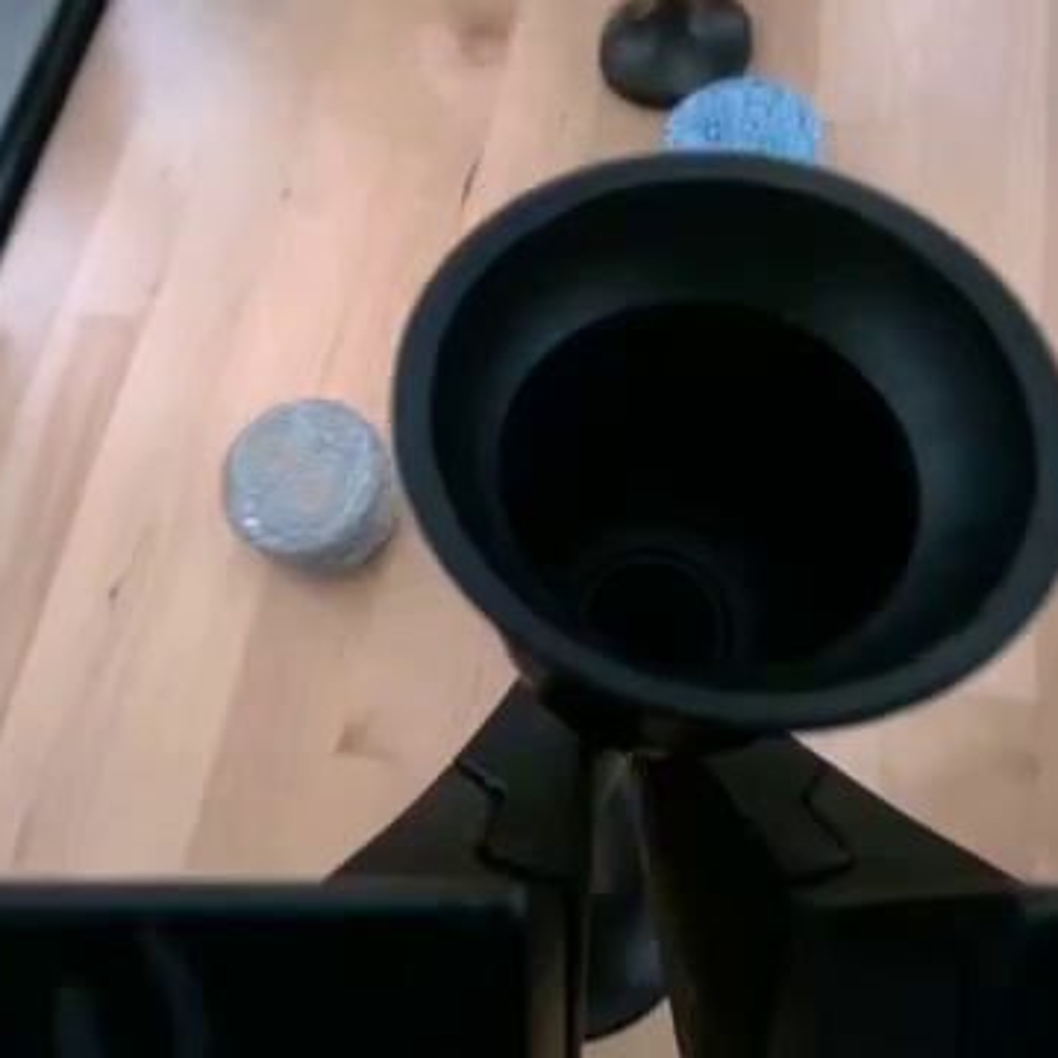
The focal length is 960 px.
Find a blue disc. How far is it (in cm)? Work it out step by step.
Pixel: (745, 116)
Edge pixels: (673, 109), (819, 123)
Apparent size = sqrt((819 - 673)^2 + (123 - 109)^2) = 147 px
Real size ≈ 5.6 cm
Distance from the camera = focal length * real size / apparent size = 960 * 5.6 / 147 = 36.6 cm
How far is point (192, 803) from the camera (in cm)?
35.1
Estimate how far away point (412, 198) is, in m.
0.430
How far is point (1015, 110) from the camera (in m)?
0.393
